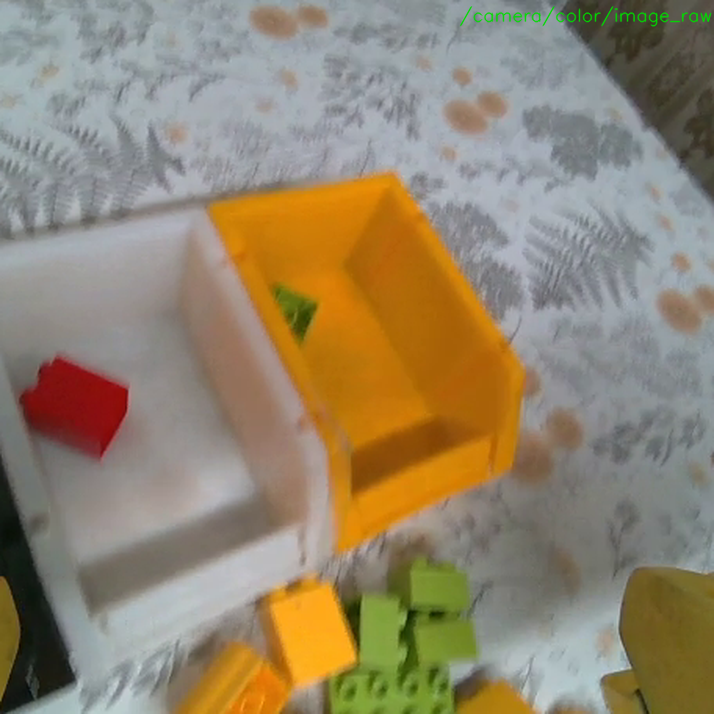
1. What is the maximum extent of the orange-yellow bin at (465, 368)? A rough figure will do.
Approx. 0.18 m.
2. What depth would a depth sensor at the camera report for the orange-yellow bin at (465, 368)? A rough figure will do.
Approx. 0.34 m.
